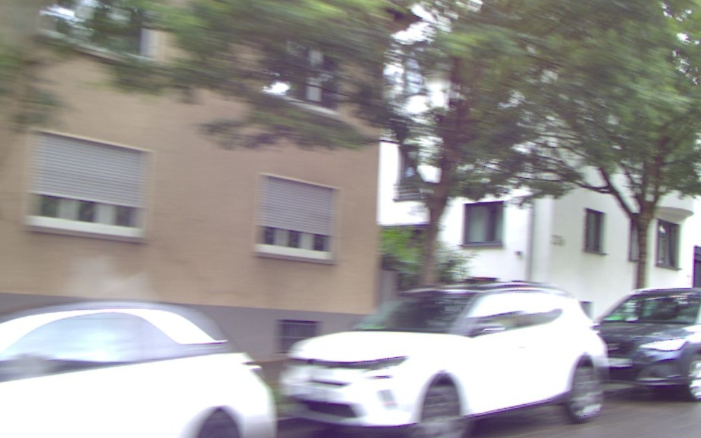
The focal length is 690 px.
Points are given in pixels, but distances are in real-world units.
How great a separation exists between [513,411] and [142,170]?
7.06 m

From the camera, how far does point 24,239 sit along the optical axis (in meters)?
10.3

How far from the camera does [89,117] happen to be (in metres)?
11.1

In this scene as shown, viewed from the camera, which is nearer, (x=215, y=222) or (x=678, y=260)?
(x=215, y=222)

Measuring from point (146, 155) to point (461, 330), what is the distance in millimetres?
7006

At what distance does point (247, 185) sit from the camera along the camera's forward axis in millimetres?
13328

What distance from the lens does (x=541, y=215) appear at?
1999 cm

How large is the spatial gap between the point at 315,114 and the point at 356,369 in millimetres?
4130

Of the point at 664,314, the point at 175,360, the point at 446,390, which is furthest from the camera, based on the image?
the point at 664,314

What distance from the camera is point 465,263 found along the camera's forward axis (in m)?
21.4

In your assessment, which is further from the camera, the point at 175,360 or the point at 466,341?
the point at 466,341

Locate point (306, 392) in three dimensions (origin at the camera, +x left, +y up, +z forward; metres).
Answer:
(0.43, -1.63, 6.74)

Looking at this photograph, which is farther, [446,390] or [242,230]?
[242,230]

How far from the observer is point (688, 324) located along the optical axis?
34.8 feet

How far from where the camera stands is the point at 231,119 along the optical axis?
35.5 feet

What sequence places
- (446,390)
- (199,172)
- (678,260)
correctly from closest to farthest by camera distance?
1. (446,390)
2. (199,172)
3. (678,260)

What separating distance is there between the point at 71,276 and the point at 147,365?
21.6ft

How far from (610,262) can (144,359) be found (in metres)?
19.9

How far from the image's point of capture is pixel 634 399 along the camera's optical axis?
975cm

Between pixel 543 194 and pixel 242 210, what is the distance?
32.4 feet

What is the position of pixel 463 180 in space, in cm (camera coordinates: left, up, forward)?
(-265, 86, 1765)

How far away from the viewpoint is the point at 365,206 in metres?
15.6

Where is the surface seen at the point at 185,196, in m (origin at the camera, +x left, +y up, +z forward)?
(3.00, 0.42, 12.38)
